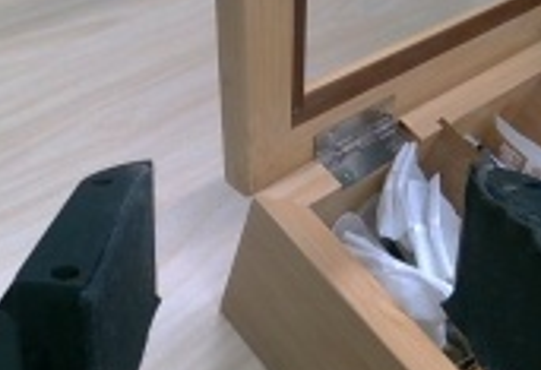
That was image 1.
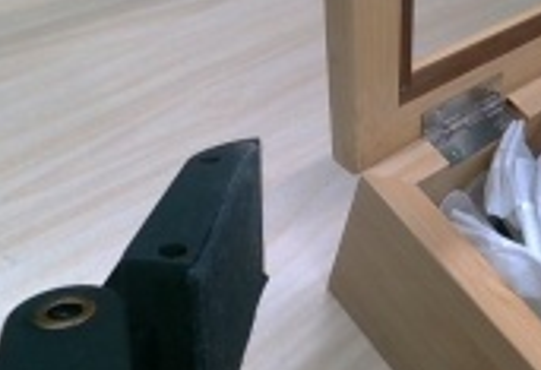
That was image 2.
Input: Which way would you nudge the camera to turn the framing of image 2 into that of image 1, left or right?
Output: Right
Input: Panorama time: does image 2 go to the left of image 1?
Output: Yes
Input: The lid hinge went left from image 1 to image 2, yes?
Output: No
